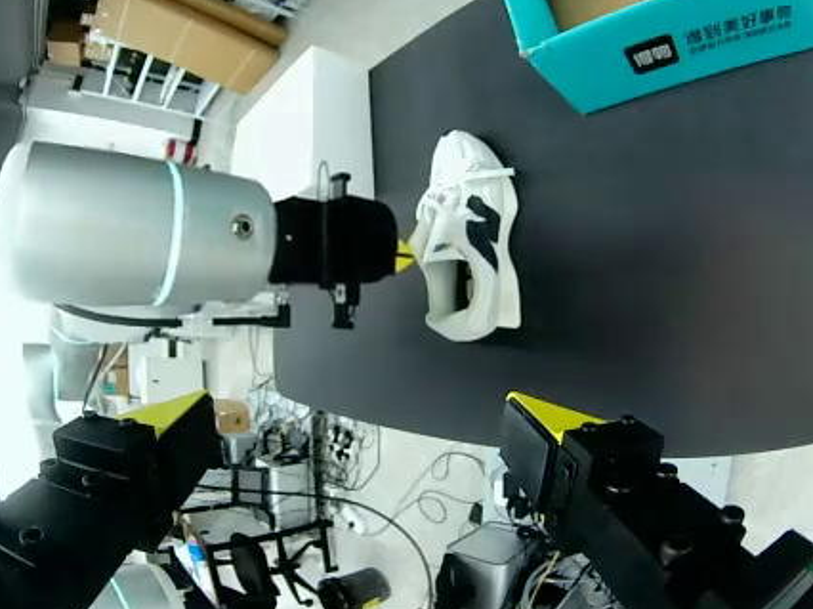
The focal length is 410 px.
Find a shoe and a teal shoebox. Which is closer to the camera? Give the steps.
Shoe: pixel (466, 209), depth: about 48.3 cm
Teal shoebox: pixel (611, 46), depth: about 29.8 cm
Comparison: 29.8 < 48.3
Closer: teal shoebox
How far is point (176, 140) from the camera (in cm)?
477.0
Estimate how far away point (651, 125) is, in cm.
36.0
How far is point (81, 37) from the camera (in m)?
3.218
